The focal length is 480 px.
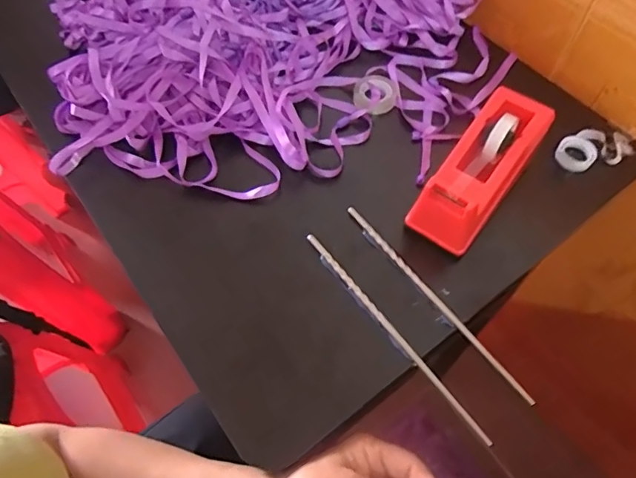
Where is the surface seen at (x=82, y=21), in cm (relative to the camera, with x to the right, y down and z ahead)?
(-28.0, -25.8, 57.5)

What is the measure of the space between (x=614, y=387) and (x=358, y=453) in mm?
681

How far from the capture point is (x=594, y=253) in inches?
27.71

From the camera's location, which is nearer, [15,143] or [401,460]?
[401,460]

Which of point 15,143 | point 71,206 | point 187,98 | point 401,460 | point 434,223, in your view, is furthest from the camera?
point 71,206

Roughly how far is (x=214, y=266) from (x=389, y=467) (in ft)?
0.750

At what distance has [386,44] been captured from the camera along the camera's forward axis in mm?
590

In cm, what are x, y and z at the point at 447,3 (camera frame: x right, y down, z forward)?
(15.3, -27.9, 57.3)

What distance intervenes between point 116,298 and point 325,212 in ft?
3.535

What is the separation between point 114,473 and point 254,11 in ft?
1.744

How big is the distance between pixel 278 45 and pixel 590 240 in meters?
0.511

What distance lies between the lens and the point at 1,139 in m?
1.231

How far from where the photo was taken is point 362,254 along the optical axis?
44.9cm

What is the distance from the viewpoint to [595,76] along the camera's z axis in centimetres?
54.7

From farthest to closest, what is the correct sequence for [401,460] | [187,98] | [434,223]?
[187,98] → [434,223] → [401,460]

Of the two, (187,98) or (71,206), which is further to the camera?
(71,206)

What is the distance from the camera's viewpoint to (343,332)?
1.327 feet

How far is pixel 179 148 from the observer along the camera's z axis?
19.78 inches

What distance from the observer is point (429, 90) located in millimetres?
547

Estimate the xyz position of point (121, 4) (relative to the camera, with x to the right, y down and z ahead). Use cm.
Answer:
(-23.2, -27.7, 57.1)

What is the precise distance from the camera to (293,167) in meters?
0.490

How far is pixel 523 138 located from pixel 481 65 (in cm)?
18.7
